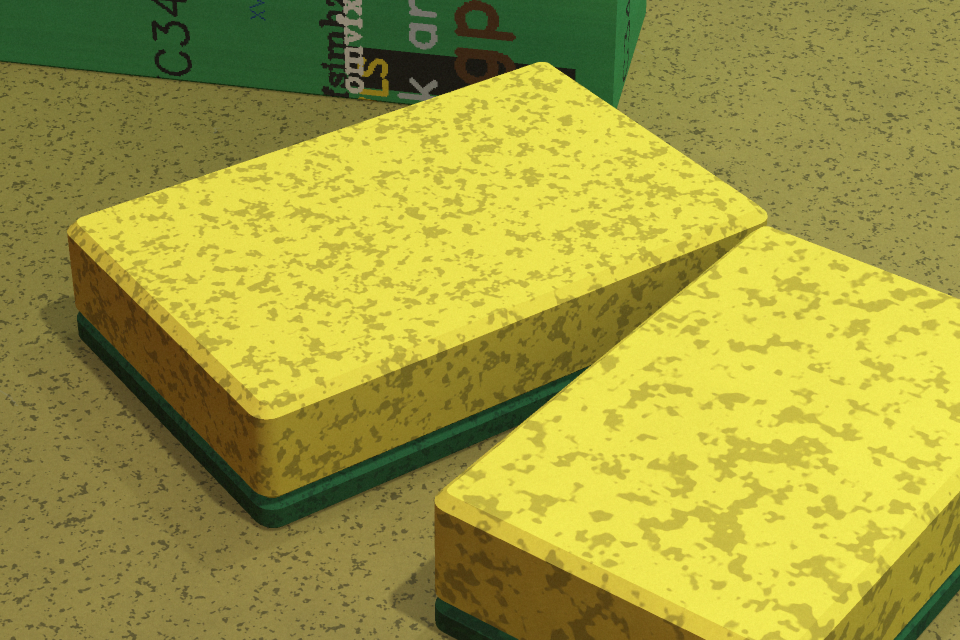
the point at column 575, row 45 distance to camera: 51.3 cm.
direct distance the sponge at pixel column 394, row 283–the point at column 934, row 241: 12.7 cm.
the point at column 158, row 39 depth (from camera): 53.4 cm.
the sponge at pixel column 394, row 283 distance to camera: 42.5 cm.
less depth (the point at column 159, row 249 vs the point at column 297, row 24): The point at column 159, row 249.
the point at column 635, row 55 camera range: 55.1 cm.
the point at column 133, row 214 distance to camera: 44.3 cm.
